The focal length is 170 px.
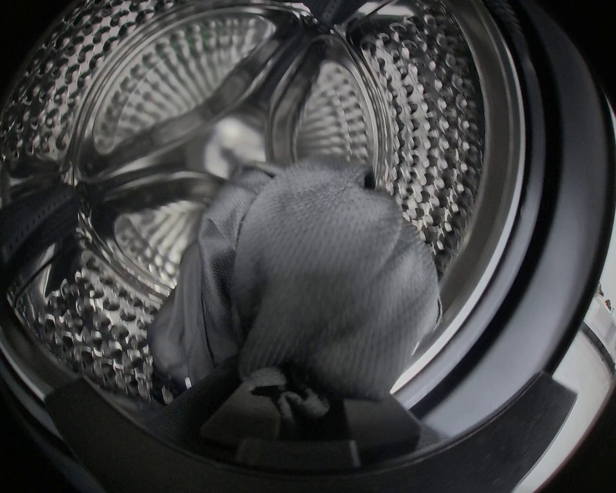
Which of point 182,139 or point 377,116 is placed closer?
point 182,139

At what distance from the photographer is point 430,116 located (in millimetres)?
161

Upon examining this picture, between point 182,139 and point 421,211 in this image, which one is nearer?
point 182,139

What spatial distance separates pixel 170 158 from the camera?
0.141 m

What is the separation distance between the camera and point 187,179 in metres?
0.157

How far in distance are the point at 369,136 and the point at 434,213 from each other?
19.1cm

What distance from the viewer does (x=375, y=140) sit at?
271mm

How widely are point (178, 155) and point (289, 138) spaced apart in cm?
13.3

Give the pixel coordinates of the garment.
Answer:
(320, 282)

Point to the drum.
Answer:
(160,97)

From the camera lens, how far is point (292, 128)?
18.3 centimetres

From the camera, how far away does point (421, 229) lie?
0.228 metres

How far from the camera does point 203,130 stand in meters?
0.140

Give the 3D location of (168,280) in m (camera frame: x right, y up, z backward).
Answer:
(-0.219, -0.055, -0.217)

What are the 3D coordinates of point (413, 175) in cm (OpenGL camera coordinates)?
(17.2, 11.4, -22.7)

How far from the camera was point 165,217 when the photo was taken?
0.582 ft

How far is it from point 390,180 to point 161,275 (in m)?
0.426

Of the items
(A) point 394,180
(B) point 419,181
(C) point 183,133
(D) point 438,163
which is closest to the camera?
(C) point 183,133

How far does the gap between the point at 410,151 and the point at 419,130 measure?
3.8 centimetres
